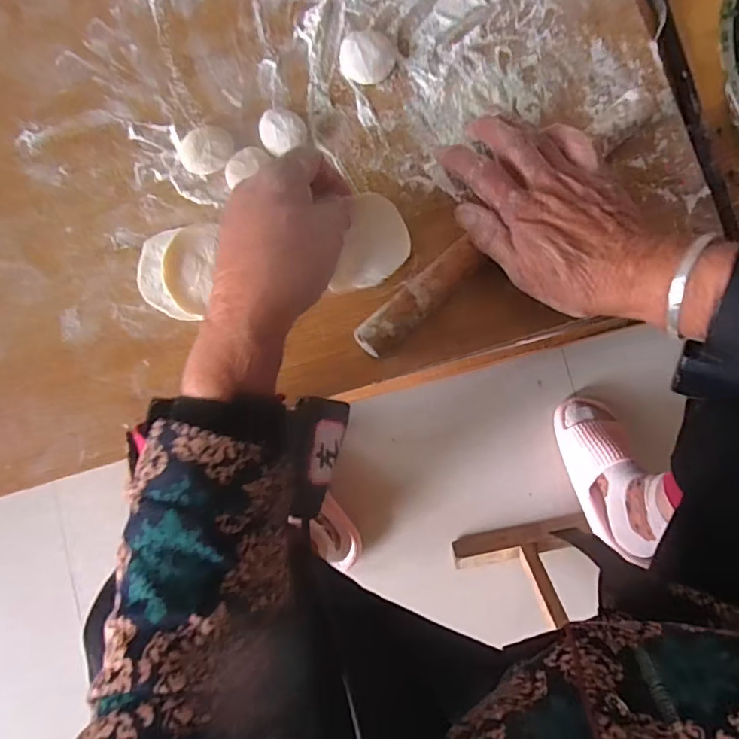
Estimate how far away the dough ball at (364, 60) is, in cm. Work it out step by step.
Edge pixels: (338, 57), (396, 57)
True size ≈ 4.1 cm
Size in the image = 396 - 338 = 58 px
Focal length ≈ 520 px
Depth = focal length × true size / size in the image = 520 × 4.1 / 58 = 36.8 cm
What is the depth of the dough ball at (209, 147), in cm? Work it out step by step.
Edge pixels: (177, 151), (234, 151)
True size ≈ 3.9 cm
Size in the image = 234 - 177 = 57 px
Depth = focal length × true size / size in the image = 520 × 3.9 / 57 = 35.6 cm
